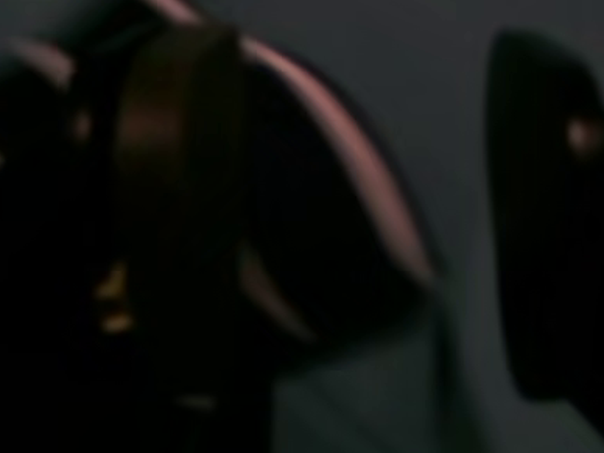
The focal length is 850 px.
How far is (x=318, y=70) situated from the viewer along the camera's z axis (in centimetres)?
18.7

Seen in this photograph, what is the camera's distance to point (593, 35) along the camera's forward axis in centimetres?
17.3

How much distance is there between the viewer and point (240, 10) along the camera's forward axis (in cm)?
19.2

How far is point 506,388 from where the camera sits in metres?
0.176

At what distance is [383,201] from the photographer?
0.600ft

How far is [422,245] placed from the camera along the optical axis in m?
0.181

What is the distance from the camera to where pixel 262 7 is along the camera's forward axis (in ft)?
0.625

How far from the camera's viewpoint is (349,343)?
0.182 metres

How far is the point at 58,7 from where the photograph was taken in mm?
201
